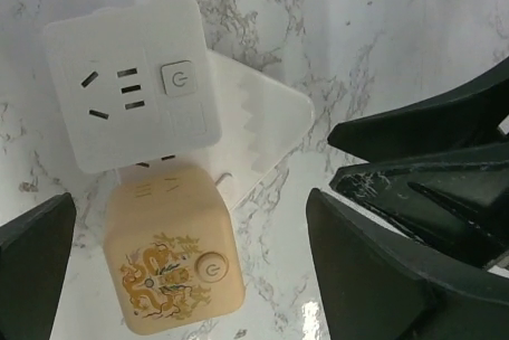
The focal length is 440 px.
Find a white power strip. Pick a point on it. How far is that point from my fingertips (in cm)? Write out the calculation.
Where the fingertips would meet: at (188, 204), depth: about 14.9 cm
White power strip: at (132, 74), depth: about 16.6 cm
Forward = object depth - fingertip depth = 16.6 - 14.9 = 1.7 cm
Right of the fingertips: about -2.2 cm
Down from the fingertips: about -4.7 cm
Straight-line distance = sqrt(forward^2 + right^2 + down^2) = sqrt(1.7^2 + (-2.2)^2 + (-4.7)^2) = 5.5 cm
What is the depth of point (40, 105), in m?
0.242
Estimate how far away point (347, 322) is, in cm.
11.1
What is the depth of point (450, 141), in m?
0.246
